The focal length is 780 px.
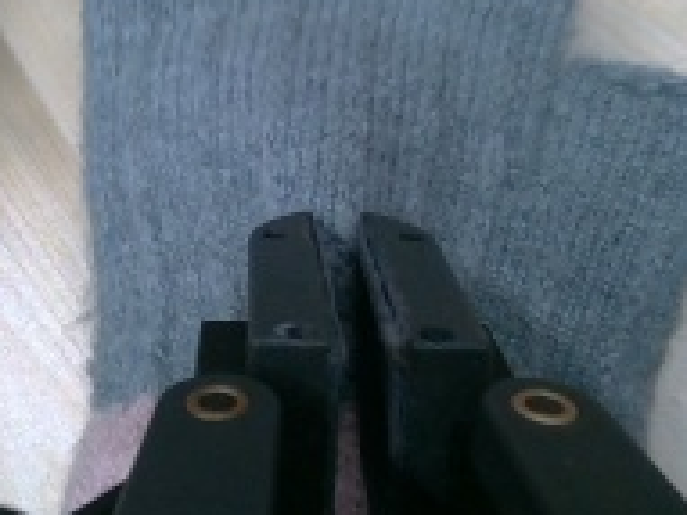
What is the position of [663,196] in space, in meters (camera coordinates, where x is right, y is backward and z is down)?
(0.044, -0.114, -0.009)

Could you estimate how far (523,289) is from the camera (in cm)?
10.7

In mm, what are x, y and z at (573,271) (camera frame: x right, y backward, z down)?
(30, -109, 2)

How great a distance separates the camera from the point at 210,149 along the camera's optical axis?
115 millimetres

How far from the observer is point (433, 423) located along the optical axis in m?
0.07

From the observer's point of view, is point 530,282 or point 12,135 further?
point 12,135

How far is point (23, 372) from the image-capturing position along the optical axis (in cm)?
15.5

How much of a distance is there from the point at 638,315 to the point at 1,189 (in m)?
0.13

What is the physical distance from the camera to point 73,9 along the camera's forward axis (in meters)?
0.18

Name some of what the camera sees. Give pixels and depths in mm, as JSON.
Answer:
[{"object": "grey fingerless knit glove", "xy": [343, 41], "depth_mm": 122}]

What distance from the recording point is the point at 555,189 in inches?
4.44

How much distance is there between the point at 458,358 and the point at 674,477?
0.09 meters

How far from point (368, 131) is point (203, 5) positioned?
36mm

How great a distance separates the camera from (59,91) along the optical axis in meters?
0.17

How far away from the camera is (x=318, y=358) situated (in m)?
0.07

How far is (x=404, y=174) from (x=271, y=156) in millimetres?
19
